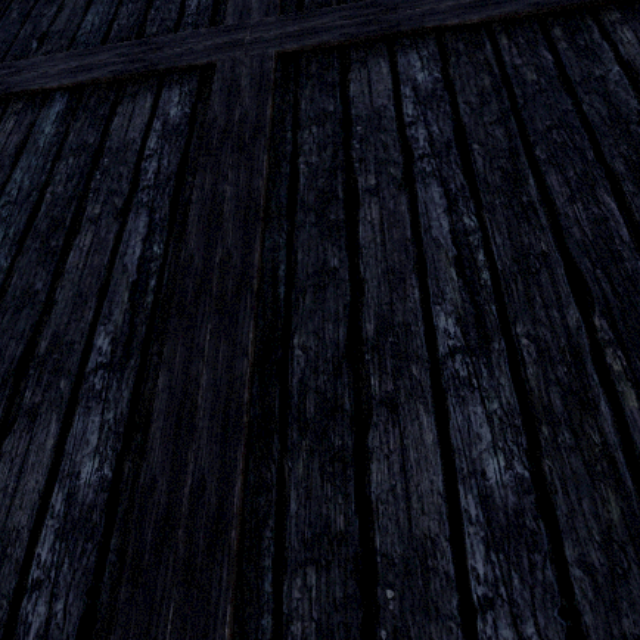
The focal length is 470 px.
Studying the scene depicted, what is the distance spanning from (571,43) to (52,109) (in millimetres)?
2555

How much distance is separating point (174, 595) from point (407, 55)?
2246 millimetres

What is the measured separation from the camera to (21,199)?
206 centimetres

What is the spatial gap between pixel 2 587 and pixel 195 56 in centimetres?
232

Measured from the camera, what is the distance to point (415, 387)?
145 cm

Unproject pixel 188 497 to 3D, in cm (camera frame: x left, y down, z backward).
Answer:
(37, 49, -138)

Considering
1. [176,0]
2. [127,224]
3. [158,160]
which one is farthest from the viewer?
[176,0]

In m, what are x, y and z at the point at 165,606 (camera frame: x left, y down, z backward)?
(0.39, 0.71, -1.28)

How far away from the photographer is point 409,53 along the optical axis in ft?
6.90

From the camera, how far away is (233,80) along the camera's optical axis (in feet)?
7.09

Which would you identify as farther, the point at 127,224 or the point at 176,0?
the point at 176,0

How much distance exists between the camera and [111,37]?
2.56 meters

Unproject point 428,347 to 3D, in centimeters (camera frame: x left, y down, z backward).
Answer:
(-33, 8, -151)

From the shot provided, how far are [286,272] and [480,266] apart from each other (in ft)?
2.17

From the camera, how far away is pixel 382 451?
4.56 feet

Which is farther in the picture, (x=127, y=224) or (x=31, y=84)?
(x=31, y=84)

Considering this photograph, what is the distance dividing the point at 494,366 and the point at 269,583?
85cm

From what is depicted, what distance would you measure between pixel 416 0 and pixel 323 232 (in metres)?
1.45

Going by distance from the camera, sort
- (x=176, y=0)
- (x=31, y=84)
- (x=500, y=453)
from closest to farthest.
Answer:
(x=500, y=453) → (x=31, y=84) → (x=176, y=0)

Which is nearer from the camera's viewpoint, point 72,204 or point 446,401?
point 446,401

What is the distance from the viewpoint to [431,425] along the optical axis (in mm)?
1402

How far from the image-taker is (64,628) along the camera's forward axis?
1319mm

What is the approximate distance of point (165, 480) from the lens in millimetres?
1408
